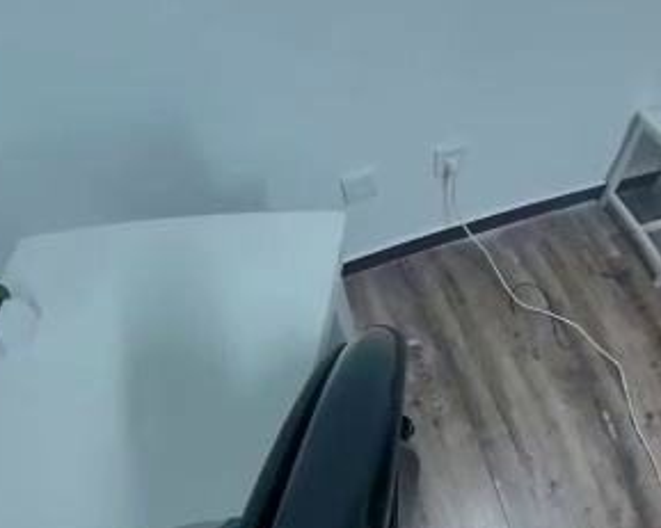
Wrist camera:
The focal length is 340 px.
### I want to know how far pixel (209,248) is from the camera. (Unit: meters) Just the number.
0.379

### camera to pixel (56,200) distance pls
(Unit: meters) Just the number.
0.638

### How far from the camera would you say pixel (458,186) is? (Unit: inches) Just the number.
40.5

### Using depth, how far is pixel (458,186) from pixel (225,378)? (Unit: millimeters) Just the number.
942

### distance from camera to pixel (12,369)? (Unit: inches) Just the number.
13.7

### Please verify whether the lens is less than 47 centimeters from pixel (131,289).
yes

